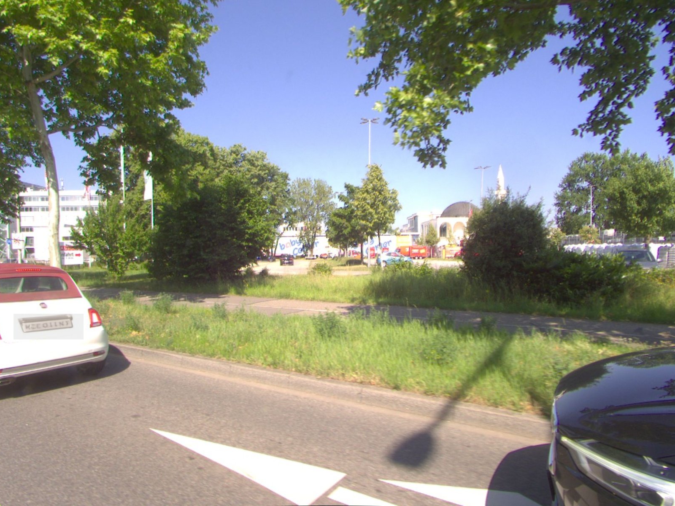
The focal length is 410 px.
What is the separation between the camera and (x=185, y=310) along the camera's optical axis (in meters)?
10.1

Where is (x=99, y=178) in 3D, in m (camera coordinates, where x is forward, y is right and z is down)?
(15.93, -9.24, -2.80)

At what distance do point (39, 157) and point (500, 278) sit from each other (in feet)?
80.6

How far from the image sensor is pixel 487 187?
549 inches

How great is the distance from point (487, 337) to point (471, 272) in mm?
7906

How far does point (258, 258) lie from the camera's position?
864 inches

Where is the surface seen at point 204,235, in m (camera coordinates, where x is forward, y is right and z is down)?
(18.41, -5.96, -0.74)

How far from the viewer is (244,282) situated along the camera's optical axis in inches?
730

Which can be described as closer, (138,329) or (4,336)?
(4,336)

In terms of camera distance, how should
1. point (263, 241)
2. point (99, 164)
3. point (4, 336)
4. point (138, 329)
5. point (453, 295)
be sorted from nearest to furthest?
point (4, 336), point (138, 329), point (453, 295), point (99, 164), point (263, 241)

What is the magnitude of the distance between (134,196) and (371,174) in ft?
151

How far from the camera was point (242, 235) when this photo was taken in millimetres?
18980

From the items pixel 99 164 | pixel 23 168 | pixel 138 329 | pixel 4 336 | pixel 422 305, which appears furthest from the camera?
pixel 23 168

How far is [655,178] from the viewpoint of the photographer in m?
27.1

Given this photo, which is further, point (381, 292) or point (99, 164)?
point (99, 164)

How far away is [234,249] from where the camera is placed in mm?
18962

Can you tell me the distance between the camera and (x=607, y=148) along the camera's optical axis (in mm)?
7252

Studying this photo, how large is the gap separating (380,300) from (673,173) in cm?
2467

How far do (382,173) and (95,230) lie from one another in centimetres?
1652

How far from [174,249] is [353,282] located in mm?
8971

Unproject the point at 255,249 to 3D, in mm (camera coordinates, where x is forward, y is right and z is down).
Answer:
(20070, -3970, -140)

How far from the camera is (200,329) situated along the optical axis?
24.7ft

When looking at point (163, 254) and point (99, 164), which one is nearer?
point (99, 164)
